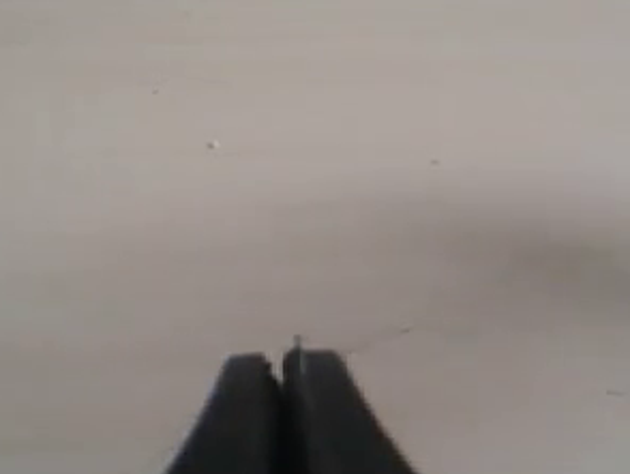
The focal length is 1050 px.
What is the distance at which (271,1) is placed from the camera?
631 mm

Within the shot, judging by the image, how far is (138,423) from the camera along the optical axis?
37.0 centimetres

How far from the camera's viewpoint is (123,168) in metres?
0.492

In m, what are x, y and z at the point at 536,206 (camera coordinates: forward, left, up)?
(0.464, -0.096, 0.013)

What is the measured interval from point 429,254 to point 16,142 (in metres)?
0.213

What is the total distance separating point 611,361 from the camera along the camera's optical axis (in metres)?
0.392

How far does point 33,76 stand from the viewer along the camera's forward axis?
0.563m

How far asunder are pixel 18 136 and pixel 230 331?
18.0 cm

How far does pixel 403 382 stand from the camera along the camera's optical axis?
0.384 m

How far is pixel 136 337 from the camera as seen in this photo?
40.3cm

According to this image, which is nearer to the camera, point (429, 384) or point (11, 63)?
point (429, 384)

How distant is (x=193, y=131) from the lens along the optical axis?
1.694ft

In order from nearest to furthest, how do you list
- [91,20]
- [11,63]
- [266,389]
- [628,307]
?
1. [266,389]
2. [628,307]
3. [11,63]
4. [91,20]

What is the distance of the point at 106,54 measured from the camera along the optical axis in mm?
581

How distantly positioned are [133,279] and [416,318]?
0.115 m

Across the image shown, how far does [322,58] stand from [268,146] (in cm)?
9.0

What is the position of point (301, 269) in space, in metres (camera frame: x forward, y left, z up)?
(0.433, 0.006, -0.013)

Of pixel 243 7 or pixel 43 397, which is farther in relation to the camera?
pixel 243 7

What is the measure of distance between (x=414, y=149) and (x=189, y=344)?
6.33 inches

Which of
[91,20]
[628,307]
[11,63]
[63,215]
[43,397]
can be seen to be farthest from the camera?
[91,20]

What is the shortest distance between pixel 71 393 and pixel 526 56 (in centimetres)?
31.6

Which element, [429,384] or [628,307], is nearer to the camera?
[429,384]

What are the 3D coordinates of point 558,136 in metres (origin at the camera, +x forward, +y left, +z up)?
(0.508, -0.116, 0.048)
